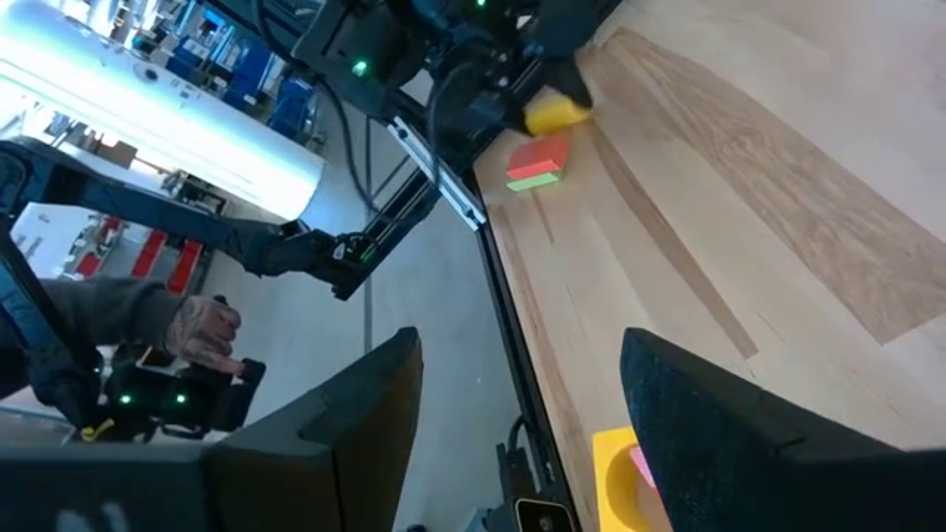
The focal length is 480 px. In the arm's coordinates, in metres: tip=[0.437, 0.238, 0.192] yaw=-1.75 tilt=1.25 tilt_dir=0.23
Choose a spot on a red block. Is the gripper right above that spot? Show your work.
Red block: pixel (540, 157)
Going straight down, the gripper lands at: (853, 495)
Offset right in the image ≈ -0.106 m
Offset up in the image ≈ 0.302 m
Image right, in the arm's axes = (cos(yaw), sin(yaw)) = (cos(-1.75), sin(-1.75)) = (-0.178, -0.984)
Image up, in the arm's axes = (-sin(yaw), cos(yaw)) = (0.984, -0.178)
Move = offset right × image right + offset up × image up = -0.106 × (-0.178, -0.984) + 0.302 × (0.984, -0.178) = (0.316, 0.051) m
New position = tip + move = (0.437, 0.238) + (0.316, 0.051) = (0.753, 0.289) m
Length of the move = √(0.316² + 0.051²) = 0.320 m
Lined up (within 0.02 m)? 0.320 ≥ 0.02, so no
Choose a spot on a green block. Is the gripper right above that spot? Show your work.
Green block: pixel (521, 185)
Going straight down, the gripper lands at: (853, 495)
Offset right in the image ≈ -0.149 m
Offset up in the image ≈ 0.316 m
Image right, in the arm's axes = (cos(yaw), sin(yaw)) = (cos(-1.75), sin(-1.75)) = (-0.178, -0.984)
Image up, in the arm's axes = (-sin(yaw), cos(yaw)) = (0.984, -0.178)
Move = offset right × image right + offset up × image up = -0.149 × (-0.178, -0.984) + 0.316 × (0.984, -0.178) = (0.337, 0.090) m
New position = tip + move = (0.437, 0.238) + (0.337, 0.090) = (0.774, 0.328) m
Length of the move = √(0.337² + 0.090²) = 0.349 m
Lined up (within 0.02 m)? 0.349 ≥ 0.02, so no
